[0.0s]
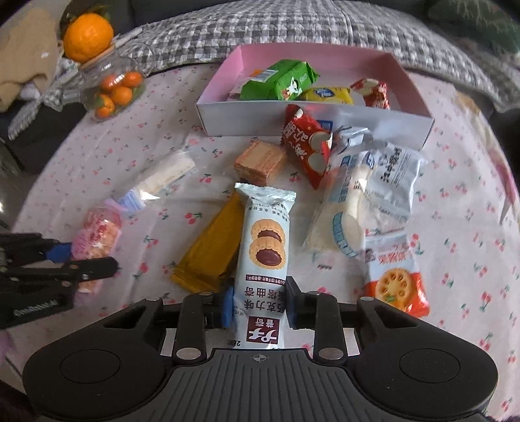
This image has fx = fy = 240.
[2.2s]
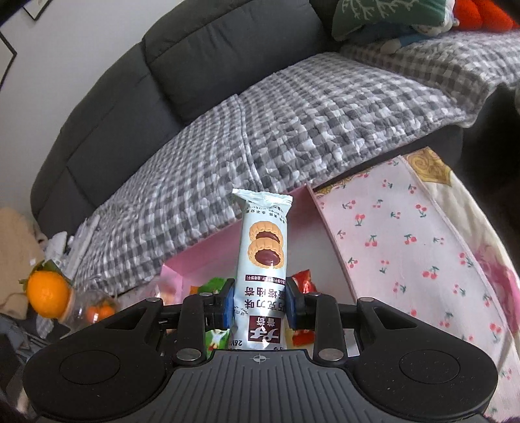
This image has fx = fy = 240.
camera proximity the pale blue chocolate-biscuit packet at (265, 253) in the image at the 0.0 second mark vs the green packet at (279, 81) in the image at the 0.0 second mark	The pale blue chocolate-biscuit packet
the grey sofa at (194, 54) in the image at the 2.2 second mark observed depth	590 mm
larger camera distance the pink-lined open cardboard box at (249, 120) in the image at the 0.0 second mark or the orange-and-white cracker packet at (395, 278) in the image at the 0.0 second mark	The pink-lined open cardboard box
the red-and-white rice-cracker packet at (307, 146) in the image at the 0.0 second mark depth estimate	196 mm
